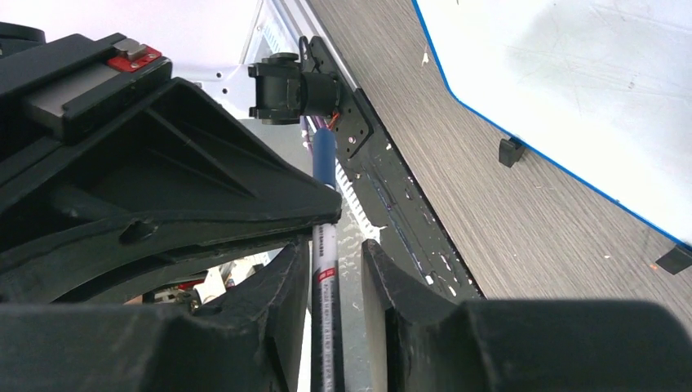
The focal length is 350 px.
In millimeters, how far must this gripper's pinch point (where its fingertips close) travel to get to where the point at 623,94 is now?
158

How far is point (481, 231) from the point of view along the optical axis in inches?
14.91

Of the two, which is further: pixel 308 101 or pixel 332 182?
pixel 308 101

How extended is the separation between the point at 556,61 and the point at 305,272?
0.576ft

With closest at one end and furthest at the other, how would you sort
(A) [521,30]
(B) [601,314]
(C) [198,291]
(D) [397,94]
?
1. (B) [601,314]
2. (A) [521,30]
3. (D) [397,94]
4. (C) [198,291]

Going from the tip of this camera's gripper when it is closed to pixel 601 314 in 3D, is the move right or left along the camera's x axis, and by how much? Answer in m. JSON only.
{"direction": "right", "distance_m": 0.028}

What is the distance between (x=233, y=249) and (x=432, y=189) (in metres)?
0.331

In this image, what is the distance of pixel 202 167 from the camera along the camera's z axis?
124 mm

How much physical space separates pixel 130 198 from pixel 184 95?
4.5 centimetres

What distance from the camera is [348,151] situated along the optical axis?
1.725 ft

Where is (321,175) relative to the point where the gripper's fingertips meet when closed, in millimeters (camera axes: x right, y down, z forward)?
(-6, -29, 13)

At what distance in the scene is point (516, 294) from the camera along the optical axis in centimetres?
35.6

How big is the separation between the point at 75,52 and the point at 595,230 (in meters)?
0.354

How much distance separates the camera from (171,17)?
650mm

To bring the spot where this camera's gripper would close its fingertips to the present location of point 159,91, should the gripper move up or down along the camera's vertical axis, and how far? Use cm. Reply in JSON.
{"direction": "up", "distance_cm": 5.5}

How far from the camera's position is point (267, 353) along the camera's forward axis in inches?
2.46

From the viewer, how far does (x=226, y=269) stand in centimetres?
100.5

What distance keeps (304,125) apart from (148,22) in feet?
1.139

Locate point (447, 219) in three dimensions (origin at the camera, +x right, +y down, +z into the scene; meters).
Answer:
(0.123, 0.022, 0.412)

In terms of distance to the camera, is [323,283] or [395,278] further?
[323,283]

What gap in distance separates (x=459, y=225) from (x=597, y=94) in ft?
0.756

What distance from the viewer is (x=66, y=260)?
82 millimetres

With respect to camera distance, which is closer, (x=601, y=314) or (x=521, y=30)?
(x=601, y=314)

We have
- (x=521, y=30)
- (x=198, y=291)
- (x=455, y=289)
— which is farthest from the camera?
(x=198, y=291)

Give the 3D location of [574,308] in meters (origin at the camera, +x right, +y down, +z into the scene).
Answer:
(0.023, 0.011, 0.034)

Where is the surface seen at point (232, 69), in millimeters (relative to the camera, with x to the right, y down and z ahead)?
(-128, -153, 410)

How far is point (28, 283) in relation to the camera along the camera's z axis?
76mm
